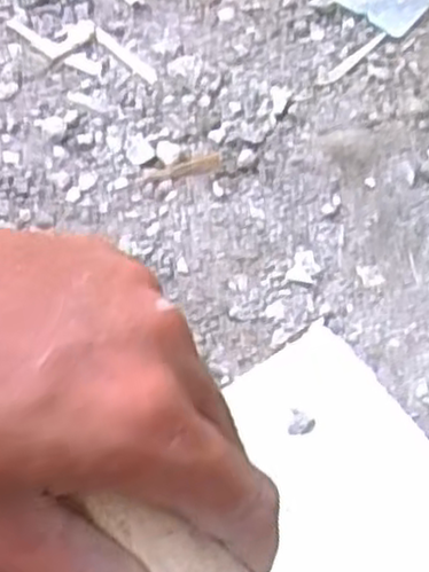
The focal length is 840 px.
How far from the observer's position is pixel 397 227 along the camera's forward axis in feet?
1.892

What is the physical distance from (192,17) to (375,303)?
0.268 m

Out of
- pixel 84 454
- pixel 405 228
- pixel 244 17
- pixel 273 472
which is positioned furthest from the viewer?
pixel 244 17

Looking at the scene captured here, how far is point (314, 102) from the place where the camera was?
62.0 cm

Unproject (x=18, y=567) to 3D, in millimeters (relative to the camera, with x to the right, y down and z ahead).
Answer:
(-49, 70, 203)

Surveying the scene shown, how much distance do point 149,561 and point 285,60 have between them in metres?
0.490

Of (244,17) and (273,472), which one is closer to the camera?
(273,472)

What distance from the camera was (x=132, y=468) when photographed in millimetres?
195

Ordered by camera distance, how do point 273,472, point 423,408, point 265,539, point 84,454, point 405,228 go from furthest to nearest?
point 405,228
point 423,408
point 273,472
point 265,539
point 84,454

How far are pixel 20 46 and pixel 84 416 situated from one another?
1.608 ft

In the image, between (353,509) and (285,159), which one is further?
(285,159)

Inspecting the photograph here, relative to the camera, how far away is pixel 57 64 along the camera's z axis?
0.616m

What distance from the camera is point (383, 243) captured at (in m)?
0.571

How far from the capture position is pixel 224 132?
0.599 meters

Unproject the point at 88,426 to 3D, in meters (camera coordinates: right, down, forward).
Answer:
(-0.029, 0.032, 0.188)

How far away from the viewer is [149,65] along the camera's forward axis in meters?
0.624

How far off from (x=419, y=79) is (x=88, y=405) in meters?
0.513

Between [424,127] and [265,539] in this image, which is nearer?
[265,539]

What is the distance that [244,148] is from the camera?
1.948 ft

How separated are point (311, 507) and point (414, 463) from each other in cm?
5.8

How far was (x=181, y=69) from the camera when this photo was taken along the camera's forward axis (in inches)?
24.51

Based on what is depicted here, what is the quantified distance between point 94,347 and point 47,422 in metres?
0.021

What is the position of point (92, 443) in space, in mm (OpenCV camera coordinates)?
(-28, 36, 189)
